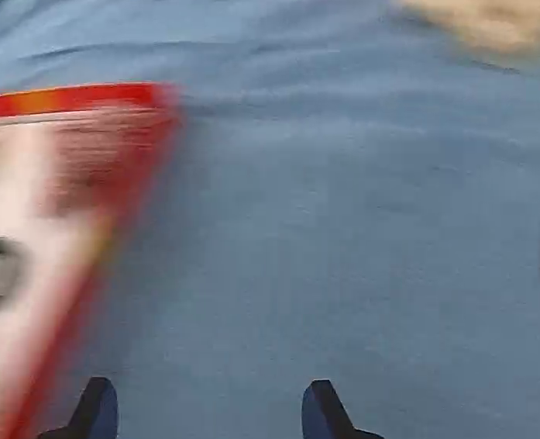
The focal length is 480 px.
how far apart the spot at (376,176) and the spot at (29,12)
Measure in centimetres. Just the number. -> 49.9
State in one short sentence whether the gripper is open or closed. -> The gripper is open.
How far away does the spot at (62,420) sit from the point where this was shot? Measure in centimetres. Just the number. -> 19.3
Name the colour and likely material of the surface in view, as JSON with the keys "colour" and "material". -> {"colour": "blue", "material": "fabric"}
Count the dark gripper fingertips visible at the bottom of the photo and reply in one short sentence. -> There are two dark gripper fingertips visible.
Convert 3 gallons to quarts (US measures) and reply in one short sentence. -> Three US gallons equal 12 US quarts.
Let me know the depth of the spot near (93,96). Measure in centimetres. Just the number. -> 32.0
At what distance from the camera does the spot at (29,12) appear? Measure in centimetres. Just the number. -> 50.7
